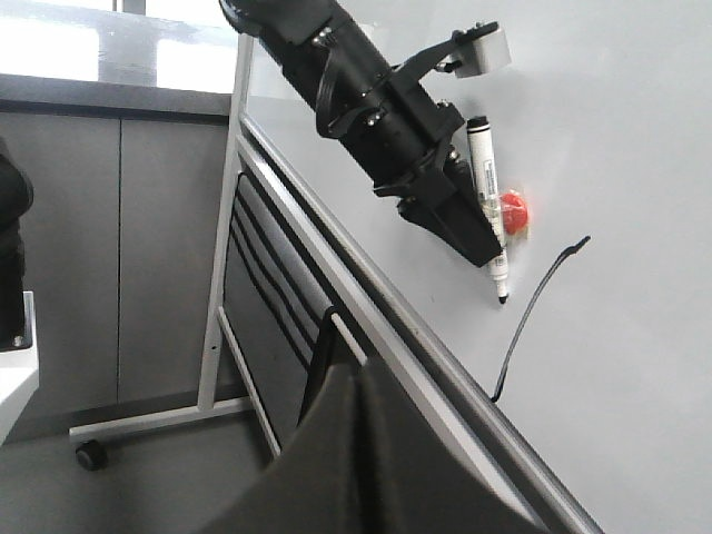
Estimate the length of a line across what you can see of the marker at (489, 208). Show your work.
Actual size ≈ 13.5 cm
Edge pixels: (476, 117), (503, 303)
Size in pixels = √((503 - 476)² + (303 - 117)²) = 188 px
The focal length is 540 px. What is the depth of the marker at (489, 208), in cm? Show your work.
Depth = focal length × actual size / size in pixels = 540 × 13.5 / 188 = 38.8 cm
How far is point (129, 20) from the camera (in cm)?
126.3
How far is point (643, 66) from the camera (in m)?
0.301
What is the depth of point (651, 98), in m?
0.298
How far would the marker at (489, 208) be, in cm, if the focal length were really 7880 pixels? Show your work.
Depth = focal length × actual size / size in pixels = 7880 × 13.5 / 188 = 565.9 cm
